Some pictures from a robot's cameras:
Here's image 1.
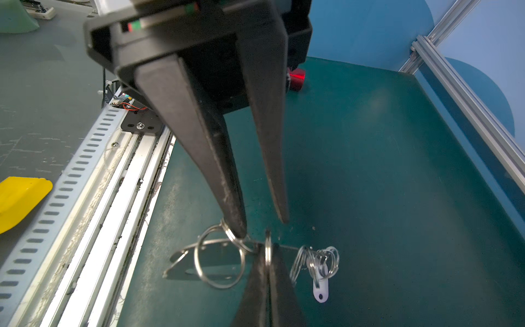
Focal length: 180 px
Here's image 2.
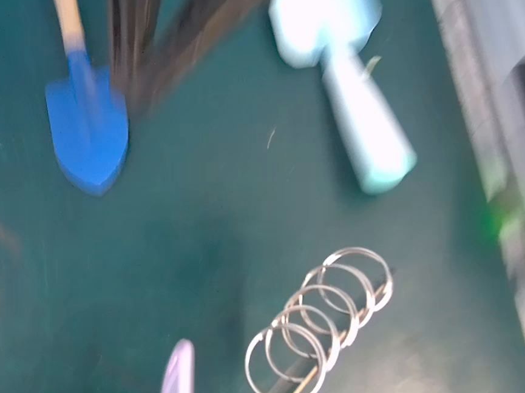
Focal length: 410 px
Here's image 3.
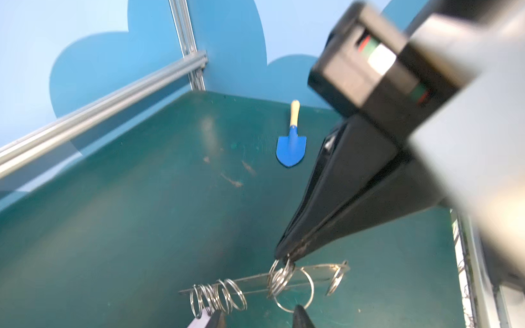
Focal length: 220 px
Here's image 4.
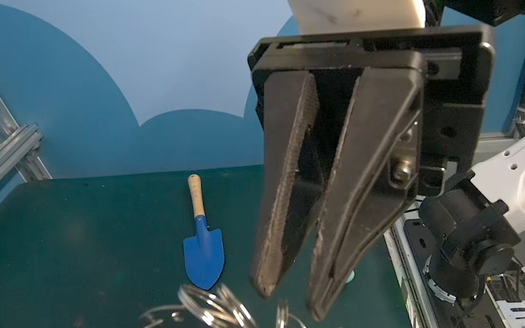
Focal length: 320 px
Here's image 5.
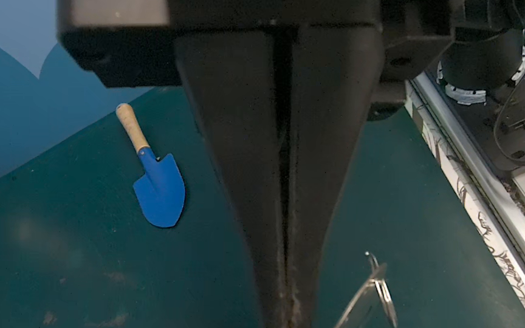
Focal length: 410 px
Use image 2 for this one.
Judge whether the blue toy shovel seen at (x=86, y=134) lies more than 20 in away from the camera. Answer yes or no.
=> No
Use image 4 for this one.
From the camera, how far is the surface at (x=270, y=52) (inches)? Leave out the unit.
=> 5.4
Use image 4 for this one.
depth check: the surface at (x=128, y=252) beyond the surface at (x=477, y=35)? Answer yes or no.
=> Yes
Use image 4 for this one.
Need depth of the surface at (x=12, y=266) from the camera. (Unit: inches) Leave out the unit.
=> 20.3
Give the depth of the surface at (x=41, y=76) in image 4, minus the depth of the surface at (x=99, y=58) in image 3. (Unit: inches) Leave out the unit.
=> 3.7
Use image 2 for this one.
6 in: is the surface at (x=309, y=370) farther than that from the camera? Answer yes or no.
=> Yes
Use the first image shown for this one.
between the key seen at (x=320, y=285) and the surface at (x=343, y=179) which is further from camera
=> surface at (x=343, y=179)
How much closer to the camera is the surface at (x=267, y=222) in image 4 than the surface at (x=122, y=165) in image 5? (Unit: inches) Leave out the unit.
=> 17.1
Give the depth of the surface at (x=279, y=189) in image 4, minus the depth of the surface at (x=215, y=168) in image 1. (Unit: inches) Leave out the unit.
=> 1.2
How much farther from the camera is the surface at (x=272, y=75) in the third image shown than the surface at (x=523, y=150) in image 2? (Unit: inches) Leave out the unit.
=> 12.9
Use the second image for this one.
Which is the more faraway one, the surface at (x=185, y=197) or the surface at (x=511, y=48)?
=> surface at (x=511, y=48)
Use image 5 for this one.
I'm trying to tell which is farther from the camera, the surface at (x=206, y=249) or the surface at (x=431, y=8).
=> surface at (x=206, y=249)
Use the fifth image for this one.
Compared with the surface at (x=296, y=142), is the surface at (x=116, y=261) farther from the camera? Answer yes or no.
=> Yes
